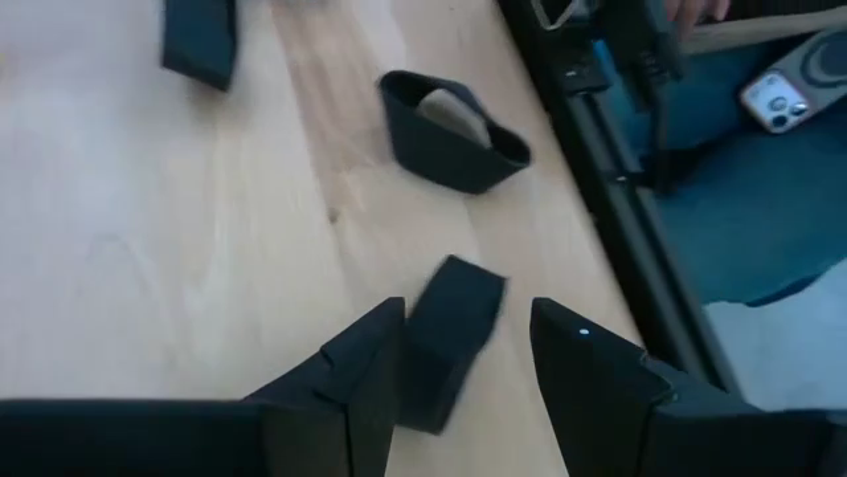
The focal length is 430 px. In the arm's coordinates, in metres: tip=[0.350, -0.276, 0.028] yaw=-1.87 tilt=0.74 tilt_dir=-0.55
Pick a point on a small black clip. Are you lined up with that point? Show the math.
Small black clip: at (447, 341)
Where the gripper would land if lowered straight down: (449, 328)
Offset right in the picture ~ -0.001 m
Offset up in the picture ~ -0.004 m
Picture right, in the arm's axes = (cos(yaw), sin(yaw)) = (cos(-1.87), sin(-1.87)) = (-0.295, -0.956)
Picture up, in the arm's axes = (-sin(yaw), cos(yaw)) = (0.956, -0.295)
Move = offset right * picture right + offset up * picture up = -0.001 * (-0.295, -0.956) + (-0.004) * (0.956, -0.295) = (-0.004, 0.002) m
Goal = tip + move = (0.350, -0.276) + (-0.004, 0.002) = (0.346, -0.274) m
Distance to move = sqrt((-0.004)**2 + 0.002**2) = 0.004 m
Lined up (within 0.02 m)? 0.004 < 0.02, so yes
